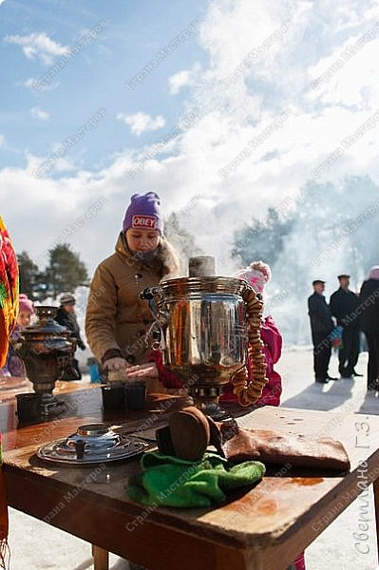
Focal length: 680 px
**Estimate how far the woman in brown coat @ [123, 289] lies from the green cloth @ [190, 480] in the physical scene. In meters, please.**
roughly 1.58 m

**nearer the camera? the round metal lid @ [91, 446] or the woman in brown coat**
The round metal lid, I think.

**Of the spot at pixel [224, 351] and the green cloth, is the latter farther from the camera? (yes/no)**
no

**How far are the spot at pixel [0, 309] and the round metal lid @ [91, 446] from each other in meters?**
Somewhere around 0.41 m.

